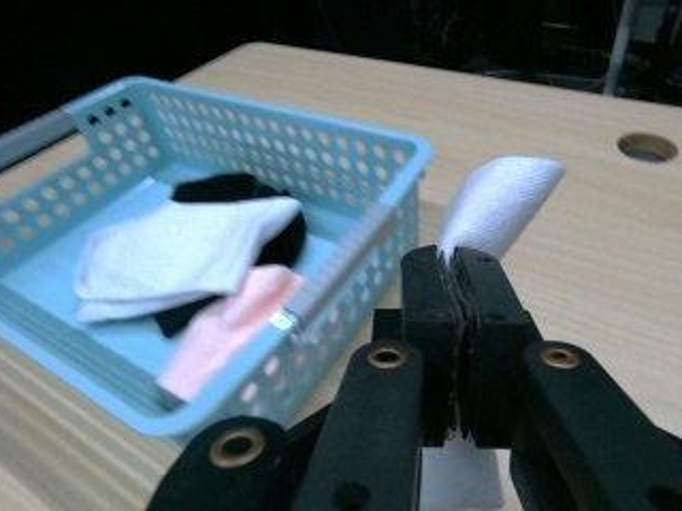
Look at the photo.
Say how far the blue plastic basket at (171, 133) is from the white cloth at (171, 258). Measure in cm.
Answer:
16.2
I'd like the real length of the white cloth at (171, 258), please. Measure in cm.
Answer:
14.1
